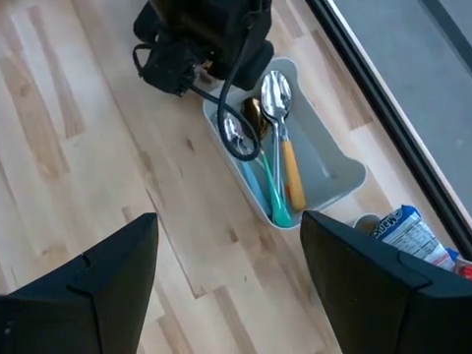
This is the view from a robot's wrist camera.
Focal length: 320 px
To bring the tool in line with the orange handle, nudge it right.
Moving straight along its axis, the tool tip reaches the level of the orange handle after three hundred four millimetres.
